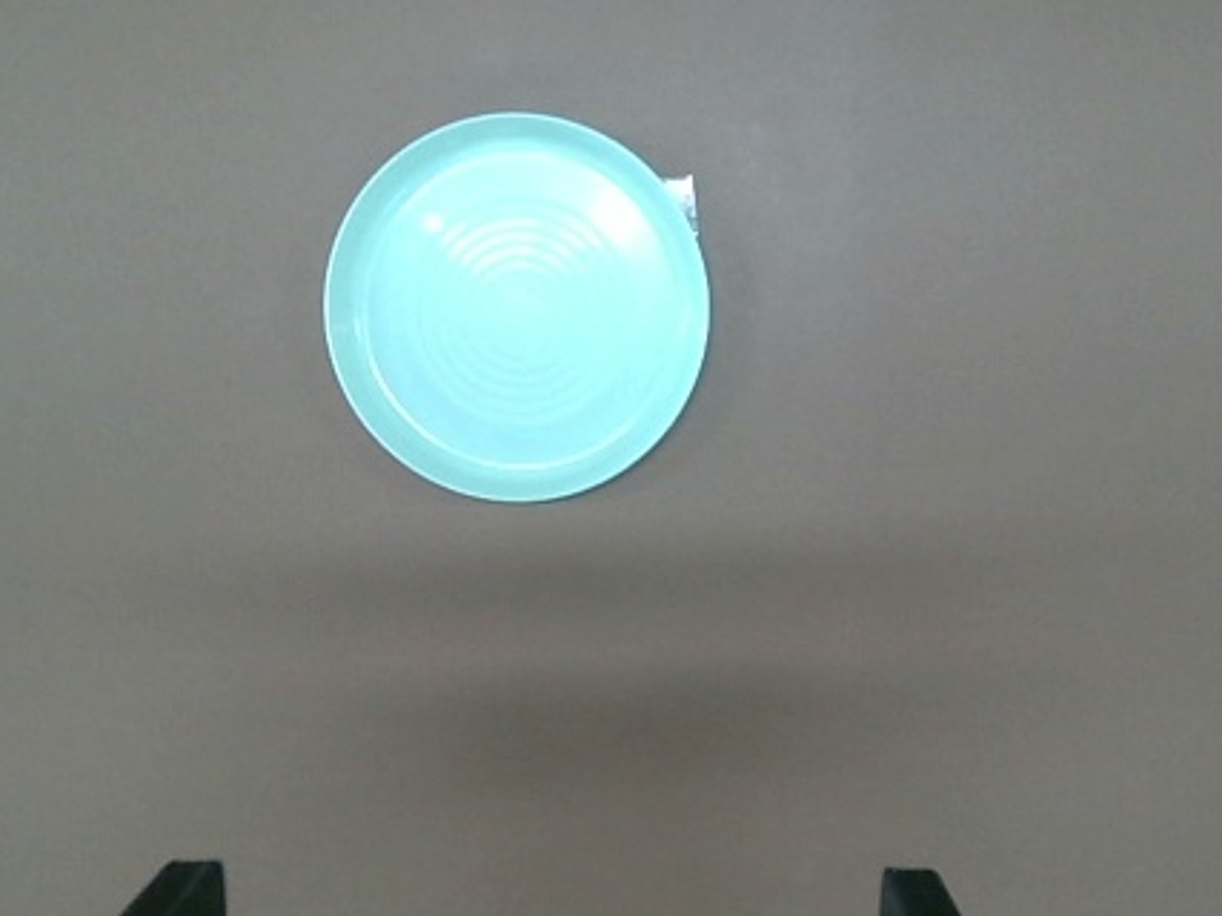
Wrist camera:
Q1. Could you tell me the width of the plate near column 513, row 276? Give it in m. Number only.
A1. 0.186

